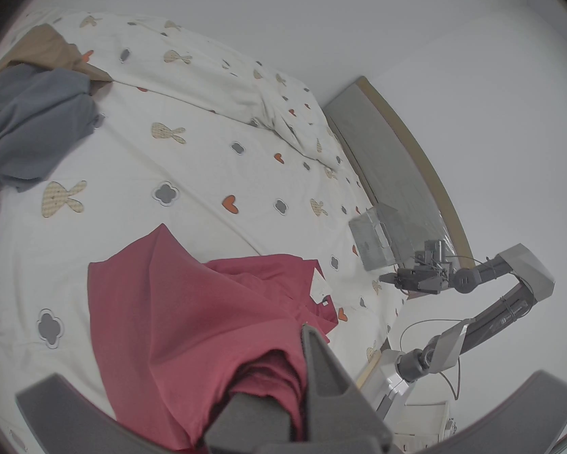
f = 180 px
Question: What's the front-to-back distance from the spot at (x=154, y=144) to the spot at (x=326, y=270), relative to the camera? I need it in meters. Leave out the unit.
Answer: 0.169

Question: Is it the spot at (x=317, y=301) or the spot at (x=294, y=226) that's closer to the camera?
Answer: spot at (x=317, y=301)

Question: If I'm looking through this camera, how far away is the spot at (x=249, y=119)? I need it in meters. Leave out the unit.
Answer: 0.515

